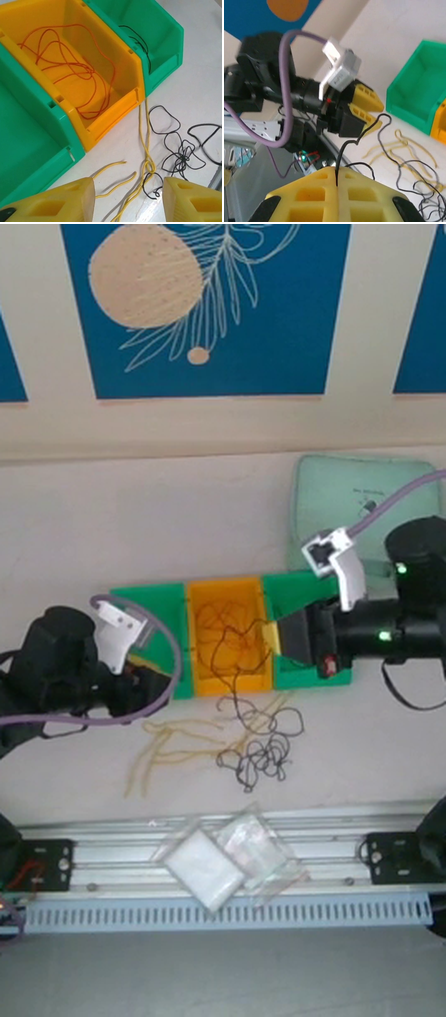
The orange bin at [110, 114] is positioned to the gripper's left.
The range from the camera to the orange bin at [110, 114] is 9 inches.
